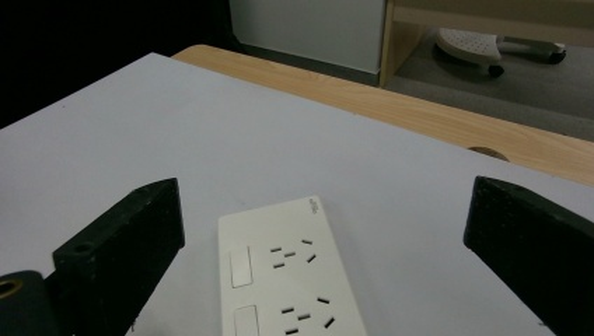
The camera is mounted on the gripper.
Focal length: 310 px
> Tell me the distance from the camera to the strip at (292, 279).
Approximately 8.0 in.
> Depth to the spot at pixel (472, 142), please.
Approximately 13.6 in.
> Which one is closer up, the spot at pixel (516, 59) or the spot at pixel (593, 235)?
The spot at pixel (593, 235).
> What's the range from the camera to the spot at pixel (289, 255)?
Approximately 8.6 in.
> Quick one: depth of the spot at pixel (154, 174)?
Approximately 12.8 in.
